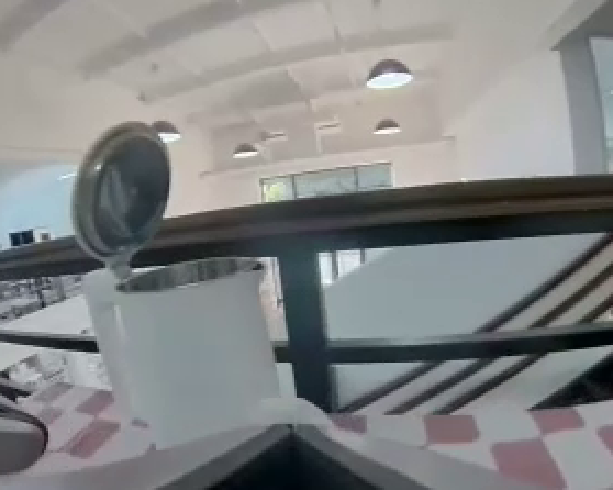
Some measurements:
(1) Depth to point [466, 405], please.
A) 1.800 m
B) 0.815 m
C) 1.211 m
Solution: A)
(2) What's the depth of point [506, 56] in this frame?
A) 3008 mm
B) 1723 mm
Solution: A)
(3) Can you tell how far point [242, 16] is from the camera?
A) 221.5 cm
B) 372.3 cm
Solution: B)
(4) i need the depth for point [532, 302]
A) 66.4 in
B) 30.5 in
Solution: A)
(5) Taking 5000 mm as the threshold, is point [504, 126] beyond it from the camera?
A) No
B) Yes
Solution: A)
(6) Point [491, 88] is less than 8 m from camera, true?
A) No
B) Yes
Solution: B)
